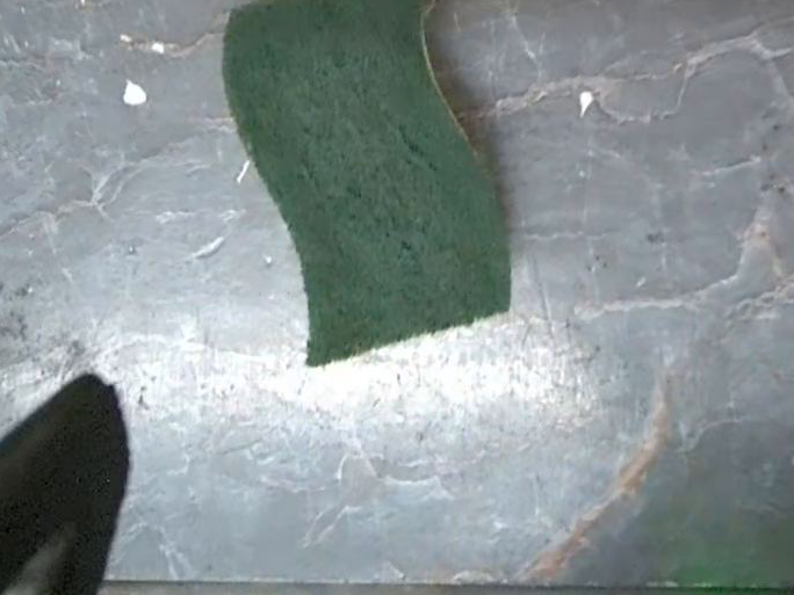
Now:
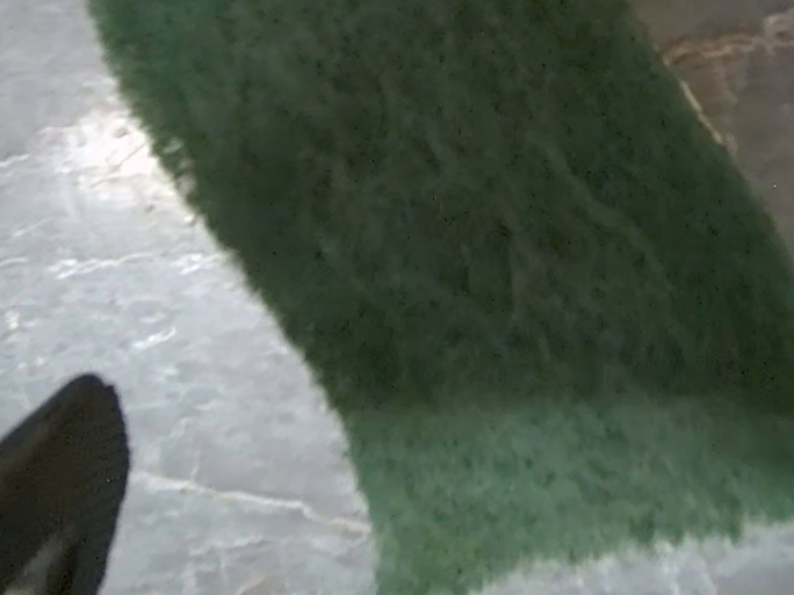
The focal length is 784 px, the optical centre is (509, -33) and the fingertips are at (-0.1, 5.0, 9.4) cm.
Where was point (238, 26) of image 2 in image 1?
[280, 80]
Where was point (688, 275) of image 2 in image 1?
[448, 190]
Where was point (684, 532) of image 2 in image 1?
[448, 323]
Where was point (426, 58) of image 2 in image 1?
[351, 95]
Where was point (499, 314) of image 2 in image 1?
[372, 208]
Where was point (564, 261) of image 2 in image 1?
[400, 182]
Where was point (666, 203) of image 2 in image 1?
[440, 159]
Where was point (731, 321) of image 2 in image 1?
[467, 215]
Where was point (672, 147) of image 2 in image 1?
[443, 133]
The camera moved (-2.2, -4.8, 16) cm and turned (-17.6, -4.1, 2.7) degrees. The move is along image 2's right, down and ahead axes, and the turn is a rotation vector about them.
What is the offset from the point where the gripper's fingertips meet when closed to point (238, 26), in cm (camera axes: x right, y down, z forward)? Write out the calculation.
In image 1: (280, 80)
Lens distortion: small
Without the rotation = (280, 80) rotated by (17.6, 4.1, -2.7) degrees = (340, -153)
Disparity in y = -153 - 26 = -179 px
Pixels from centre = -153 - (-33) = -120 px
Depth = (focal length * move down - pixels from centre * move ahead) / disparity = (784 * (-4.8) - (-120) * 16) / (-179) = (-3763.2 - (-1920)) / (-179) = -1843.2 / (-179) = 10.3 cm
Right of the camera = (x - centre x) * depth / focal length = (238 - 509) * 10.3 / 784 = -3.6 cm
Down from the camera = (y - centre y) * depth / focal length = (26 - (-33)) * 10.3 / 784 = 0.8 cm
Offset = (right, down, depth) - fingertips = (-3.6, 0.8, 10.3) - (-0.1, 5.0, 9.4) = (-3.5, -4.2, 0.9) cm
Between the fingers? no
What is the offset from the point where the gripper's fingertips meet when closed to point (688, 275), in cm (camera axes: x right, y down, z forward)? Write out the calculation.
In image 1: (448, 190)
Lens distortion: small
Without the rotation = (448, 190) rotated by (17.6, 4.1, -2.7) degrees = (510, -56)
Disparity in y = -56 - 275 = -331 px
Pixels from centre = -56 - (-33) = -23 px
Depth = (focal length * move down - pixels from centre * move ahead) / disparity = (784 * (-4.8) - (-23) * 16) / (-331) = (-3763.2 - (-368)) / (-331) = -3395.2 / (-331) = 10.3 cm
Right of the camera ~ 2.3 cm
Down from the camera ~ 3.8 cm
Offset = (right, down, depth) - fingertips = (2.3, 3.8, 10.3) - (-0.1, 5.0, 9.4) = (2.4, -1.2, 0.9) cm
Between the fingers? maybe
